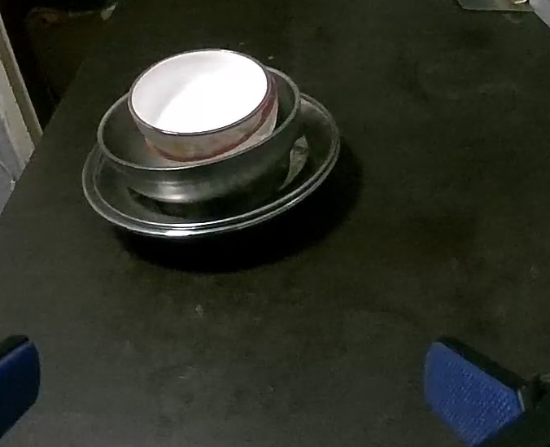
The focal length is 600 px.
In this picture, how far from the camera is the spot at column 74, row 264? Around 38 centimeters.
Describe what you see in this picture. A small bowl with a white inside sits in a larger metallic-looking bowl on top of a wide, shallow dish on a dark table, with blue gripper tips at the lower edges.
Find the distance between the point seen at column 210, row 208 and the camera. Around 36 centimeters.
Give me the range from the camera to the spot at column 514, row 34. Around 56 centimeters.
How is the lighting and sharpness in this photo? The photo is dim and a little grainy, with a bright, washed-out spot inside the top bowl.
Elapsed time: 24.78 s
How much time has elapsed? The elapsed time is 24.78 s.
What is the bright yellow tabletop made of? The tabletop is black, not yellow.
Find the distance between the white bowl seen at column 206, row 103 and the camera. Around 36 centimeters.
